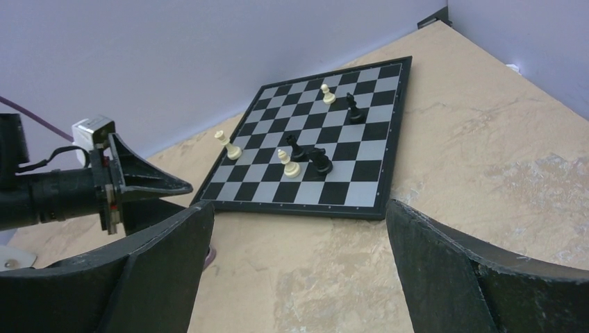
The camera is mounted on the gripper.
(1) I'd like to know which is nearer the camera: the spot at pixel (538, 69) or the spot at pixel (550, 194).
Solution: spot at pixel (550, 194)
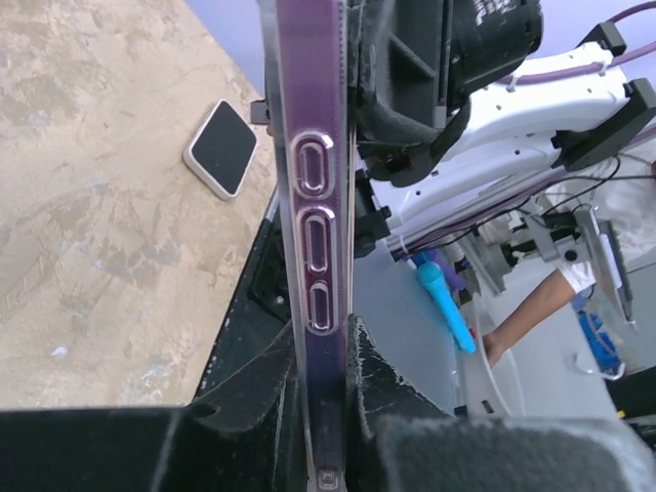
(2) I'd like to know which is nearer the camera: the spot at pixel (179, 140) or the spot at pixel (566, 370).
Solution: spot at pixel (179, 140)
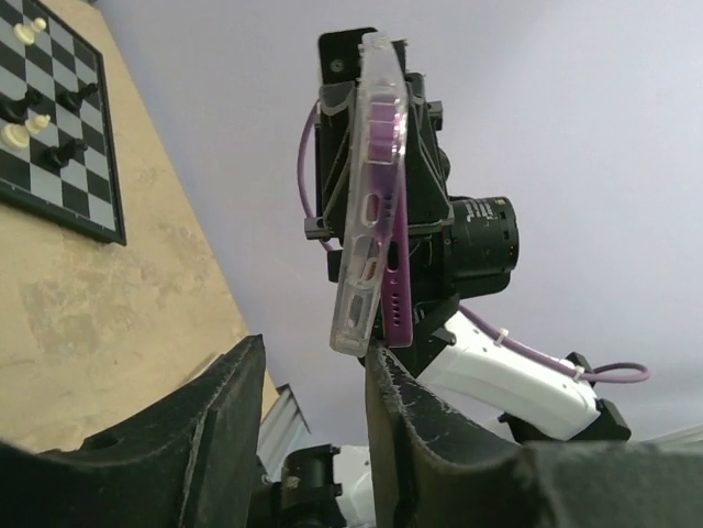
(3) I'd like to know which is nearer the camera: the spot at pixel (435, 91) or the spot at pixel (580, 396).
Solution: spot at pixel (580, 396)
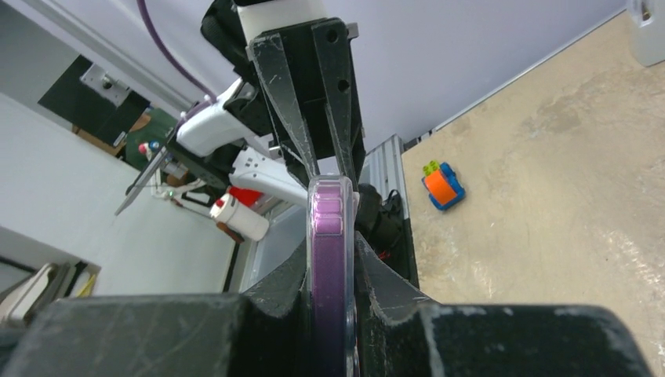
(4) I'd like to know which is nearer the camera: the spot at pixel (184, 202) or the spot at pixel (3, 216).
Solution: spot at pixel (3, 216)
